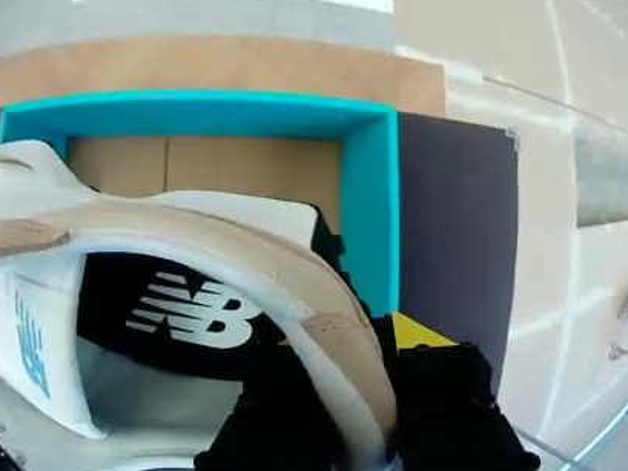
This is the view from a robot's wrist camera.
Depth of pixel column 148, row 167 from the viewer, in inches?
~13.2 in
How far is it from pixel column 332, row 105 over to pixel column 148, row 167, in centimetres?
~22.9 cm
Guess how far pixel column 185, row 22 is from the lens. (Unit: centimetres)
~96.1 cm
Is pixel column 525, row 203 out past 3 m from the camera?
no
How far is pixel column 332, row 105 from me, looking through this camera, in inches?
~9.5 in
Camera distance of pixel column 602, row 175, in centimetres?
~164.2 cm
